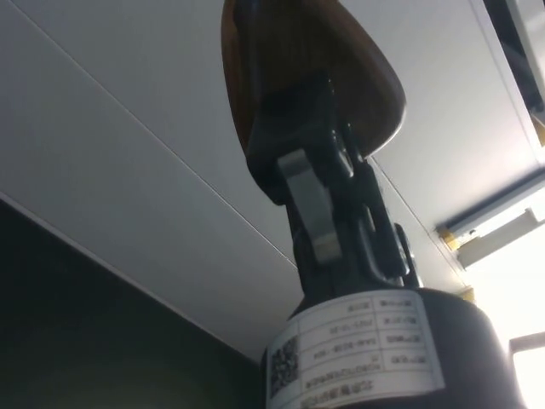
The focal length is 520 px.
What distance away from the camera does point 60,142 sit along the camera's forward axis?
89.1 centimetres

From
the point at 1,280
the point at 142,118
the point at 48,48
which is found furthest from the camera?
the point at 1,280

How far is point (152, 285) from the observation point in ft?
4.010

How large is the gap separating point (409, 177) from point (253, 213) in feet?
1.104

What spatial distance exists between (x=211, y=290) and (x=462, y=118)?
685 millimetres

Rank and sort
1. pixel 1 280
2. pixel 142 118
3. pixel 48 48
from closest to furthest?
pixel 48 48
pixel 142 118
pixel 1 280

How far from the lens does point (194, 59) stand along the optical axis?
802mm

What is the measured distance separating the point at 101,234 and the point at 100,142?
245 mm

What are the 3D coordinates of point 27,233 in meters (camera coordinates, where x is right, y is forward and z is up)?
(-0.490, 1.038, -0.038)

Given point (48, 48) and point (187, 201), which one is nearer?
point (48, 48)

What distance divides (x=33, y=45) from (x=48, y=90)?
0.256ft

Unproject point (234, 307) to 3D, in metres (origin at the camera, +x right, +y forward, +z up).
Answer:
(-0.101, 1.324, -0.239)

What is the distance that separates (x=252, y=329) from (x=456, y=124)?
75.7 centimetres

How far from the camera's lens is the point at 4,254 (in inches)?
39.83

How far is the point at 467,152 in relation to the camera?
1.063 metres

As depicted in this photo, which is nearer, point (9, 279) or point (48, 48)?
point (48, 48)

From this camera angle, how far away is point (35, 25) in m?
0.736

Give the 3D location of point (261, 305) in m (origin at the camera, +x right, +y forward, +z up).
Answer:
(-0.032, 1.331, -0.236)

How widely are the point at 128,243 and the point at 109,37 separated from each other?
1.546ft

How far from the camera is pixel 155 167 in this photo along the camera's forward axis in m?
0.952

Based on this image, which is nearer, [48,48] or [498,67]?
[48,48]

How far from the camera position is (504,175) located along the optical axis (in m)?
1.128

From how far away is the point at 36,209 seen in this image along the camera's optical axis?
99.7cm
